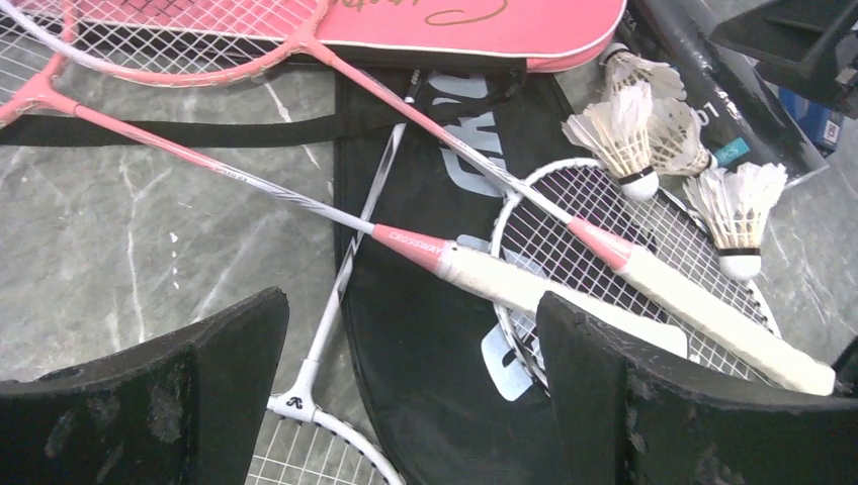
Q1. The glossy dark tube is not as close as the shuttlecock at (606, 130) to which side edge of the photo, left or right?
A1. left

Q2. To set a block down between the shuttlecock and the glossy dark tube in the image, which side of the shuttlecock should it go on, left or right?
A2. right

